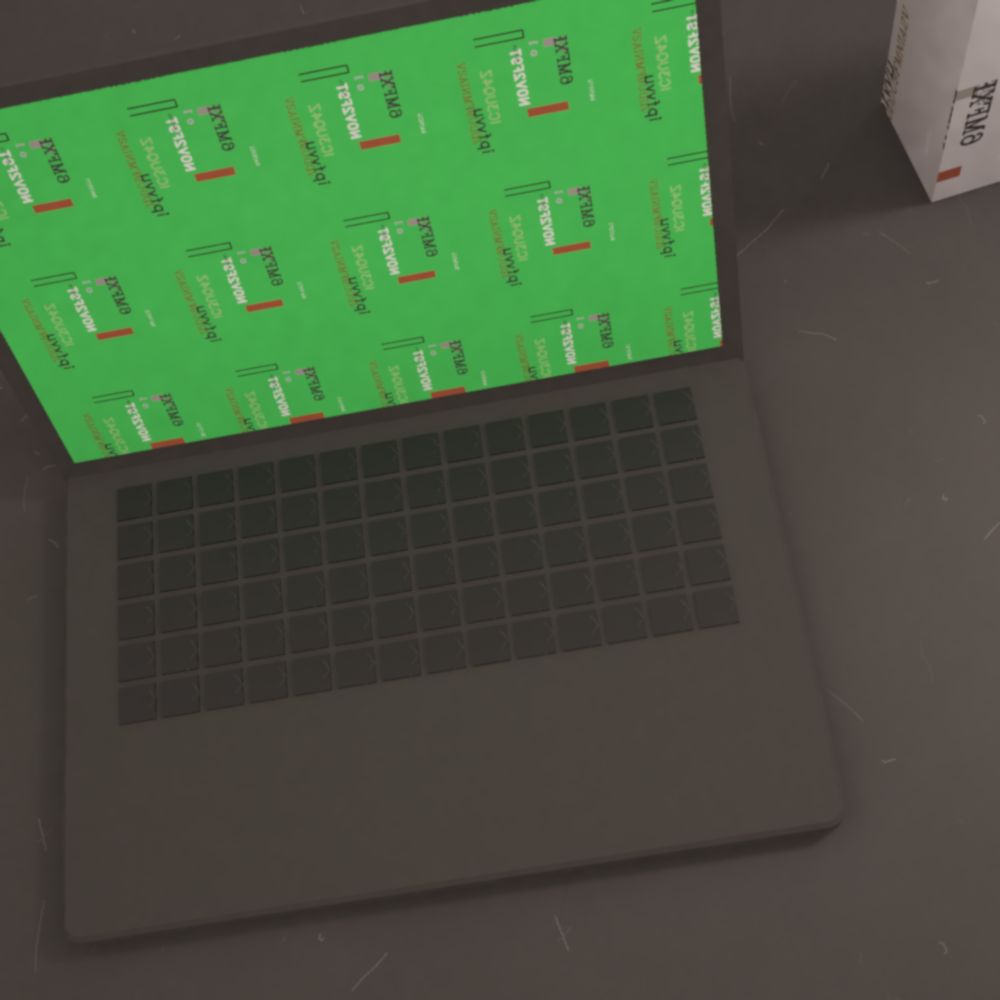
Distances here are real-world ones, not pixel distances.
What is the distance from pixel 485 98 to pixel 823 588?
24.2 centimetres

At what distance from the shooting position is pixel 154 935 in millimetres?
567

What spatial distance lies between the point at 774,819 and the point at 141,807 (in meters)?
0.26

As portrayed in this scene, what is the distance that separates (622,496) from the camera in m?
0.60

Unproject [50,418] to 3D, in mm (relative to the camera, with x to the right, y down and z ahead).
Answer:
(-198, -36, 619)

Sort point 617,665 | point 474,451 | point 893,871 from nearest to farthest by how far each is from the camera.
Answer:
point 893,871 → point 617,665 → point 474,451

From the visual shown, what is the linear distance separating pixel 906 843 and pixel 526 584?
18.2cm

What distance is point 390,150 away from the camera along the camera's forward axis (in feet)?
1.75

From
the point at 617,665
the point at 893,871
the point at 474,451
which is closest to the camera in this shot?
the point at 893,871

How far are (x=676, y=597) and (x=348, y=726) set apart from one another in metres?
0.14

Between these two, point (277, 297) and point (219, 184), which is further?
point (277, 297)

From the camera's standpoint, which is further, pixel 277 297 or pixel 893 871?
pixel 277 297

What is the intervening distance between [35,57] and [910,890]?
61.7cm

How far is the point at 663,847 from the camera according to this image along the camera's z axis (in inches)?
21.31

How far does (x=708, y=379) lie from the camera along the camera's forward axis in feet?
2.04

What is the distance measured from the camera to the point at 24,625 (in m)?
0.63

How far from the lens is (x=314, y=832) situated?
0.56 meters

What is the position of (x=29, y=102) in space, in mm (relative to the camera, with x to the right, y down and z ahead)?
(-171, -145, 511)

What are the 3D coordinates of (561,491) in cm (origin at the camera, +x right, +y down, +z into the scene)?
(2.7, -0.4, 60.7)

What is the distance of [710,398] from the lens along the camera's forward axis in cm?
61.7

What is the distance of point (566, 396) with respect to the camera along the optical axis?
24.69 inches

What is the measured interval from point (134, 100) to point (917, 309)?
0.35m
